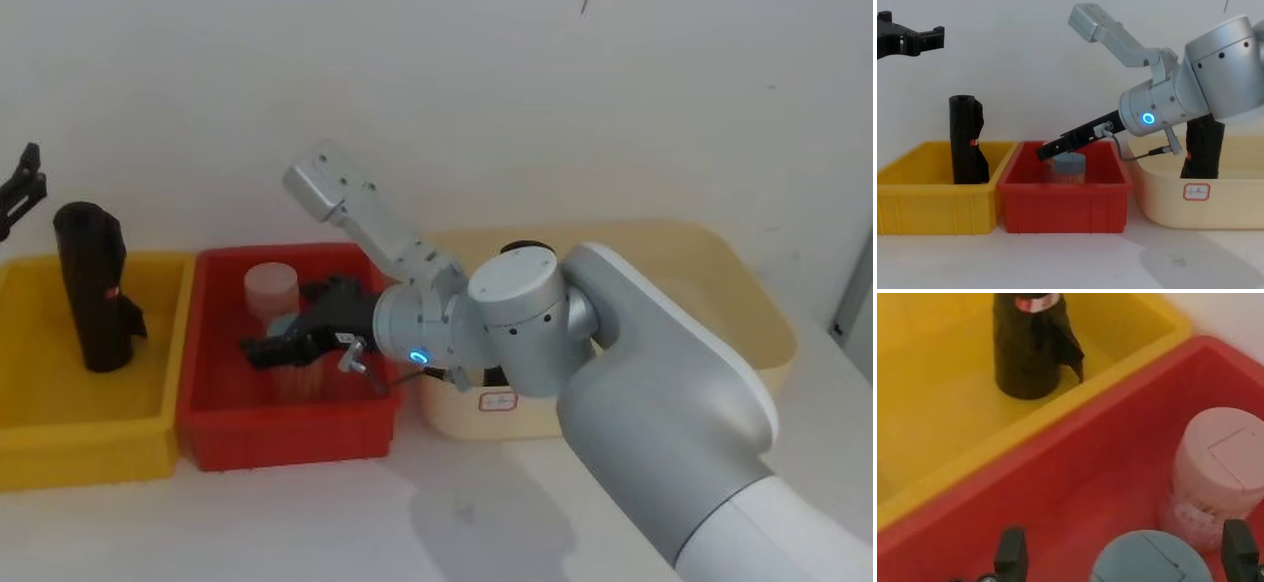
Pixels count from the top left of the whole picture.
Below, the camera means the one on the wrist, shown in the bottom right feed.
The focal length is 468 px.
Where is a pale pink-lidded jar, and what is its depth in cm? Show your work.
Location: (1225, 460)
Opposite edges: (1175, 451), (1259, 503)
Size in the image = √((1259 - 1175)² + (503 - 451)²) = 99 px
True size ≈ 4.8 cm
Distance from the camera = focal length · true size / size in the image = 468 · 4.8 / 99 = 22.7 cm
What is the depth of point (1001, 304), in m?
0.269
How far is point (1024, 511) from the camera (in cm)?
25.3
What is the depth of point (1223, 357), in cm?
28.1
